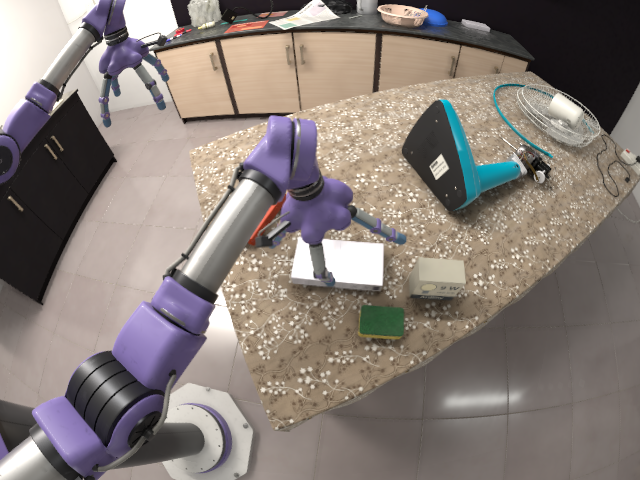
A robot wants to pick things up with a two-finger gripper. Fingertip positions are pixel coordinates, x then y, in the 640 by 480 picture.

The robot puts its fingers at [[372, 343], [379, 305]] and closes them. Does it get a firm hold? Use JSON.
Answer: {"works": true}

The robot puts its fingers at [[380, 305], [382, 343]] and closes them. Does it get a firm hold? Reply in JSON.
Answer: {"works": true}

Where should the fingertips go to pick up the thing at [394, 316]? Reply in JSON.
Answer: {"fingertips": [[362, 342], [365, 304]]}

